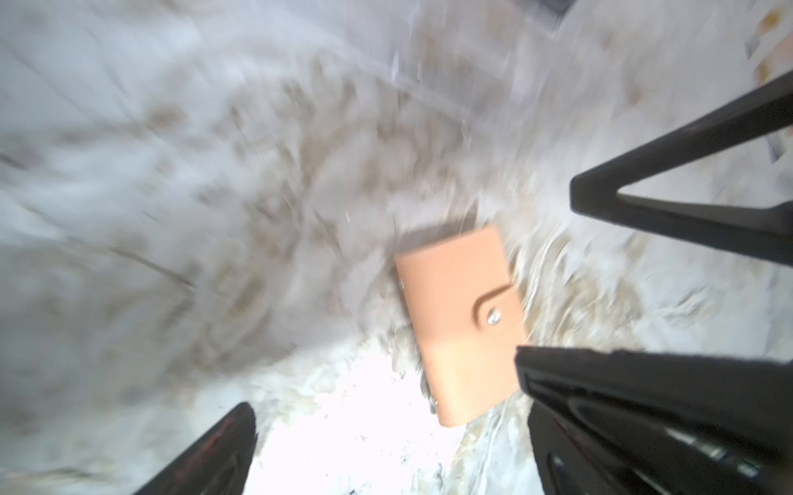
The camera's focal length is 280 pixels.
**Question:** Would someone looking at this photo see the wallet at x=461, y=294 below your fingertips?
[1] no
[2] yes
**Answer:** 1

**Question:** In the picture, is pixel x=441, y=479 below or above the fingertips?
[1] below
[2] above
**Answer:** 1

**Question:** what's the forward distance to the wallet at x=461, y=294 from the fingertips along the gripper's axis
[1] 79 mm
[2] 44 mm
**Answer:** 1

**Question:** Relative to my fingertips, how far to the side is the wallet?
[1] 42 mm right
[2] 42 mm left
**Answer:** 1

